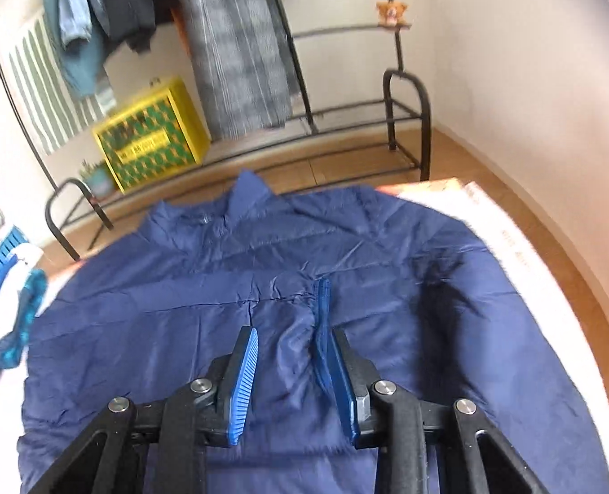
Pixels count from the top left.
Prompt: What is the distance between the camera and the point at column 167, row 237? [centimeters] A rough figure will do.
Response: Roughly 38cm.

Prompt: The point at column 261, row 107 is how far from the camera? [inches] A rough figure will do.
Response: Around 26in.

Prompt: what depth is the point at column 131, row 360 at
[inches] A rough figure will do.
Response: The camera is 9in from the point at column 131, row 360.

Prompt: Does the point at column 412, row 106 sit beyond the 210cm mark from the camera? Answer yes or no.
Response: no

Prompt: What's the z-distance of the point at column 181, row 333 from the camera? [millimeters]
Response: Maybe 260mm.

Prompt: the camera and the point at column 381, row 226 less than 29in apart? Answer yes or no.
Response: yes

